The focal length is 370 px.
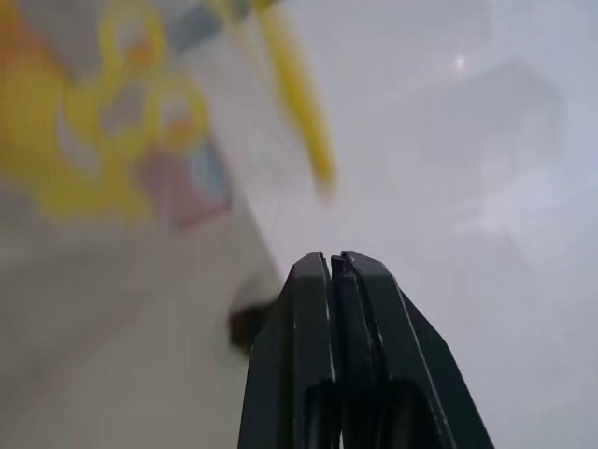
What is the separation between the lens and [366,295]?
71 millimetres

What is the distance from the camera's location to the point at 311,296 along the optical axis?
0.07 metres

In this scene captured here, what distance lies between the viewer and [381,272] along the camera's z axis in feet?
0.26

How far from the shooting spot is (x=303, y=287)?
74mm

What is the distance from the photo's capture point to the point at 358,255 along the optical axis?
8.6 cm

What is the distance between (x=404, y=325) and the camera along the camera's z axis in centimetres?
6.6

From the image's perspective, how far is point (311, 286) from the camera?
0.07 m

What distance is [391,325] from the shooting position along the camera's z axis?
0.214 ft
